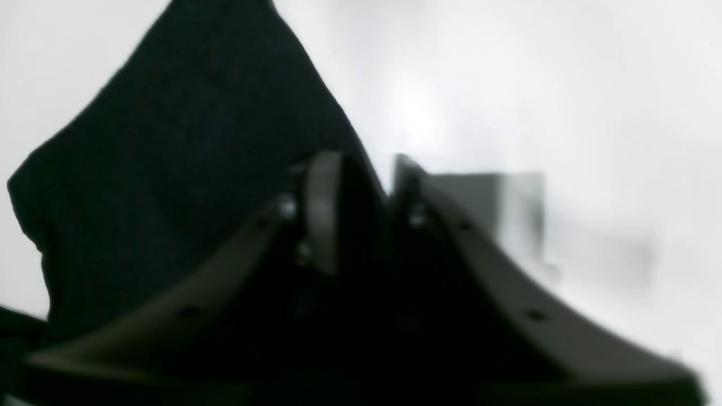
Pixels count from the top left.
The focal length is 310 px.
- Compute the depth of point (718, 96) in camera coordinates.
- 0.119 m
